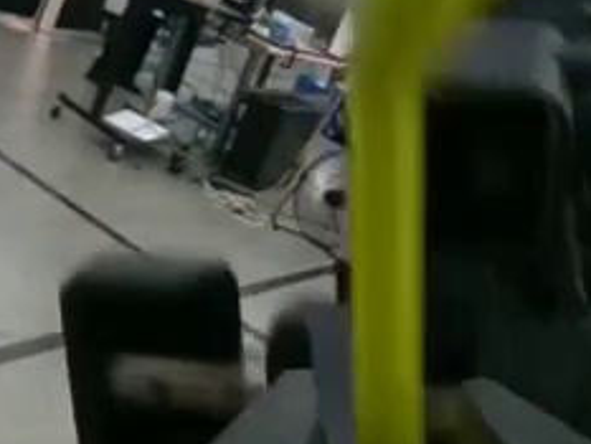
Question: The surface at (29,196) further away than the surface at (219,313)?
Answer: Yes.

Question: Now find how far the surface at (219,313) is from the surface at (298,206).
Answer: The surface at (298,206) and the surface at (219,313) are 4.3 m apart.

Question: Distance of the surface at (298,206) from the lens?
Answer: From where the picture was taken, the surface at (298,206) is about 4.5 m away.

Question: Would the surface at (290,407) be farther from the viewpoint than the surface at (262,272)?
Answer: No.

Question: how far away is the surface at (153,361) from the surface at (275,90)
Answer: The distance of the surface at (275,90) from the surface at (153,361) is about 4.3 m.

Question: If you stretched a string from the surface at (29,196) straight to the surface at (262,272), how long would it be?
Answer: Going straight from the surface at (29,196) to the surface at (262,272) covers 1.0 m.

